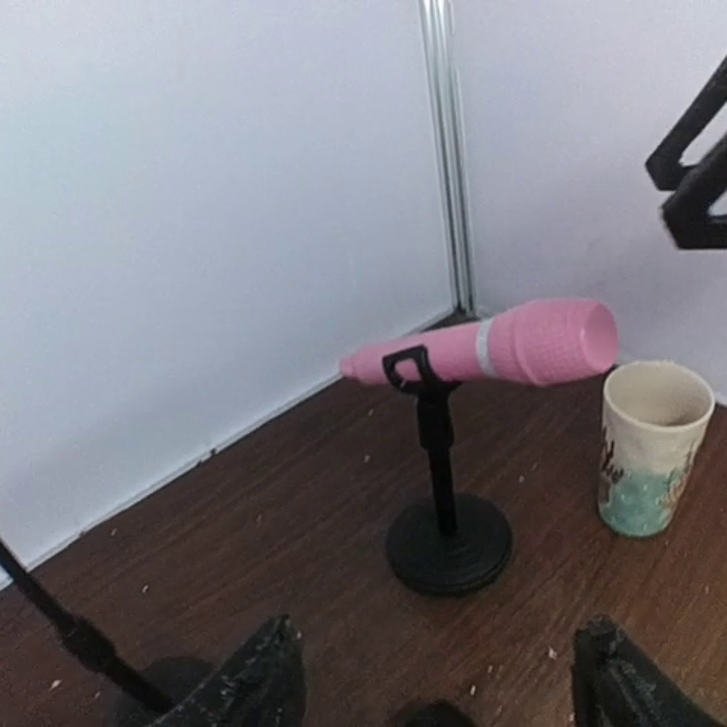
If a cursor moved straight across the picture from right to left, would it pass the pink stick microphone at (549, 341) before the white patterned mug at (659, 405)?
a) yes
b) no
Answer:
b)
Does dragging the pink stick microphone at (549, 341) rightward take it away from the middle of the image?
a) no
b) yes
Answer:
b)
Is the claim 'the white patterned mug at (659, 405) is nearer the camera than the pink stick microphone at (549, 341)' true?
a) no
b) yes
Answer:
a)
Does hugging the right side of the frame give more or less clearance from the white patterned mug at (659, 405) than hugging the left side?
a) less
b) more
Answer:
a)
